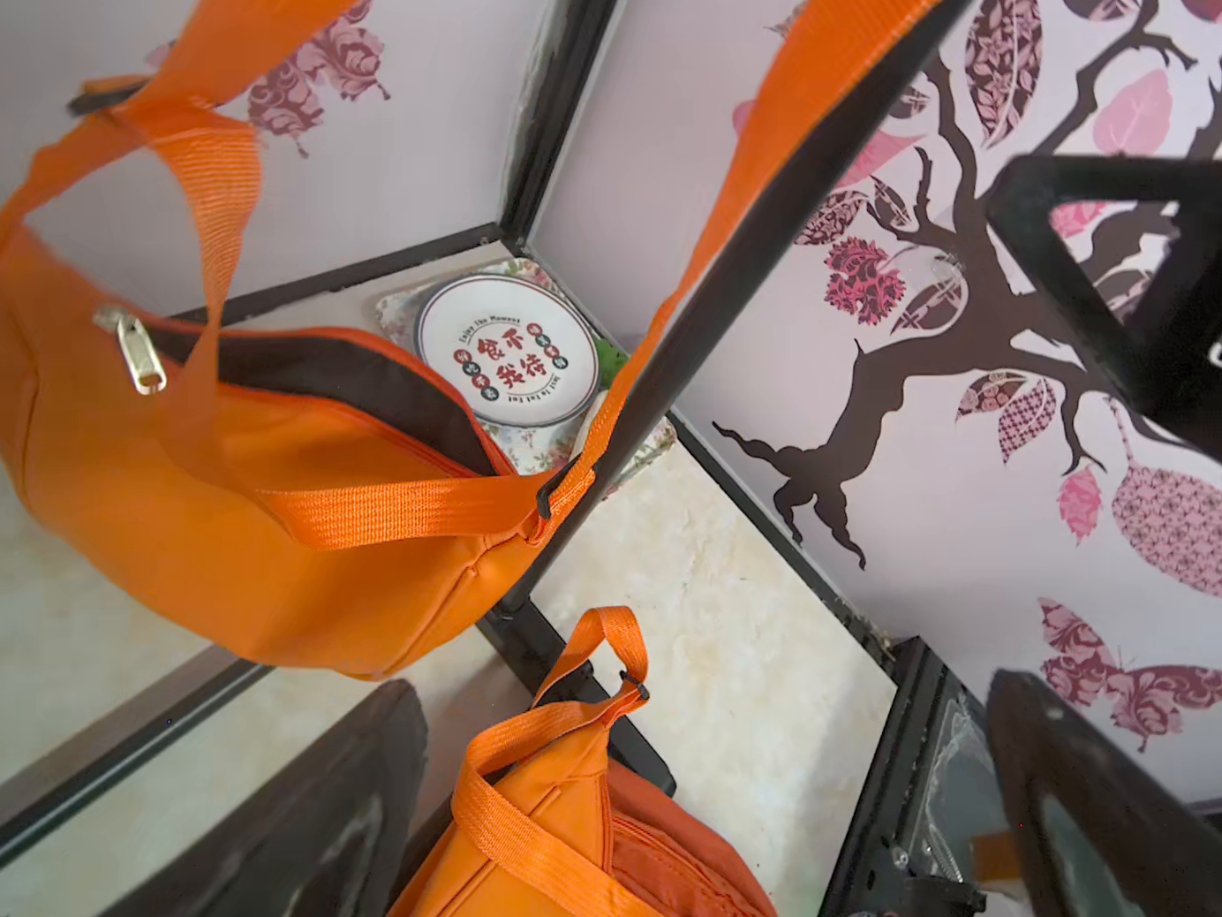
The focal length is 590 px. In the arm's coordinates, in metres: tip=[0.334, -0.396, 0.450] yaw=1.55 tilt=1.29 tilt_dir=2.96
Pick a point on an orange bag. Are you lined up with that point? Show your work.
Orange bag: at (572, 850)
Where the gripper would land, going straight down: below the image
Error right in the image ≈ 0.096 m
Error up in the image ≈ 0.035 m
Image right, in the arm's axes = (cos(yaw), sin(yaw)) = (cos(1.55), sin(1.55)) = (0.021, 1.000)
Image up, in the arm's axes = (-sin(yaw), cos(yaw)) = (-1.000, 0.021)
Move = error right · image right + error up · image up = 0.096 · (0.021, 1.000) + 0.035 · (-1.000, 0.021) = (-0.033, 0.097) m
Target = tip + move = (0.334, -0.396) + (-0.033, 0.097) = (0.301, -0.299) m
Distance to move = √((-0.033)² + 0.097²) = 0.102 m
Lined up (within 0.02 m)? 0.102 ≥ 0.02, so no
